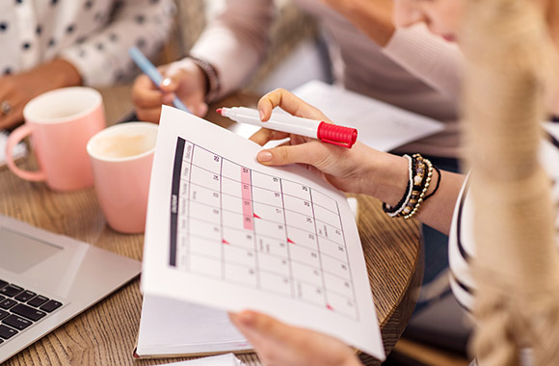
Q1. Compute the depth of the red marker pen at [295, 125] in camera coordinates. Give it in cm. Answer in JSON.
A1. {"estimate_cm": 81.1}

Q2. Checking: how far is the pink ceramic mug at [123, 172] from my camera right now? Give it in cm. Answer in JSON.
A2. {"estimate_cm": 83.3}

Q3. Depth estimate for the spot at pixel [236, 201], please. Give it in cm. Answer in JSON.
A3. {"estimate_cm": 73.7}

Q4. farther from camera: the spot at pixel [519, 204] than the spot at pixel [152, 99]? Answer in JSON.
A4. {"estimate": false}

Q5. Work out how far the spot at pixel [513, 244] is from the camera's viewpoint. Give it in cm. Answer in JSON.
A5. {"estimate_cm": 57.2}

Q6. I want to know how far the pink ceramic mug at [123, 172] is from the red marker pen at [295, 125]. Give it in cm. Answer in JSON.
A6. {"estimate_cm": 16.8}

